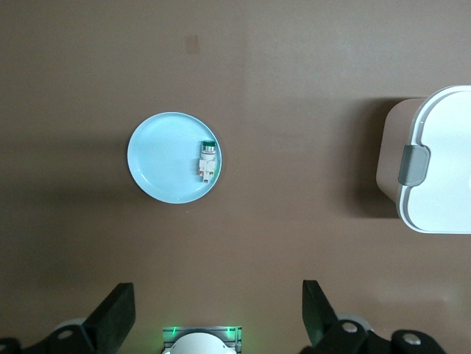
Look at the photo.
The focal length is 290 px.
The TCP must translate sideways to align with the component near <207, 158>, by 4.8 centimeters left.
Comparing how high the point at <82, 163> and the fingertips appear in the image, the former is higher.
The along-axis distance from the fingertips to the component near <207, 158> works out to 39.3 centimeters.
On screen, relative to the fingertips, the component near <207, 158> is higher.
